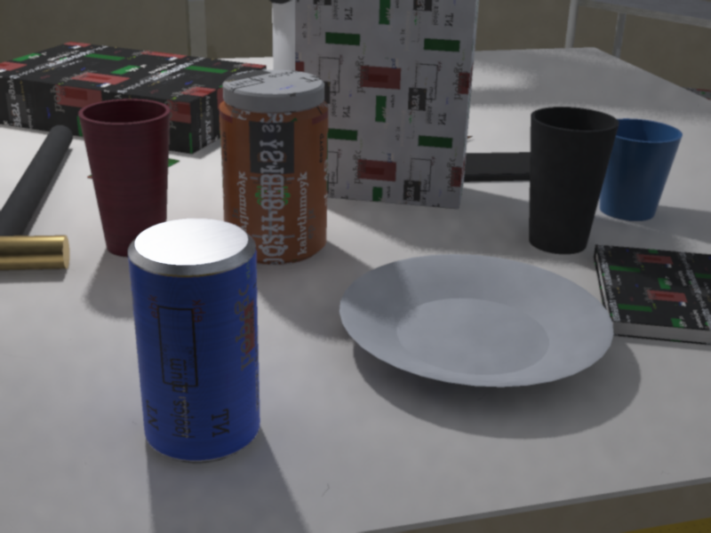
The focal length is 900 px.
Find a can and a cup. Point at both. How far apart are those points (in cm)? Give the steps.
Can: pixel (196, 338), depth ≈ 45.9 cm
Cup: pixel (638, 169), depth ≈ 79.9 cm
Gap in the image plane ≈ 35.4 cm
Depth gap = 79.9 - 45.9 = 34.0 cm
Total distance = sqrt(gap in the image plane^2 + depth gap^2) = sqrt(35.4^2 + 34.0^2) = 49.1 cm
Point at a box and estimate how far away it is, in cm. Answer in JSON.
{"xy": [116, 75], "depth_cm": 103.1}
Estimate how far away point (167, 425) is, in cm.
48.6
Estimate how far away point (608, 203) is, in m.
0.833
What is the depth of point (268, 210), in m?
0.699
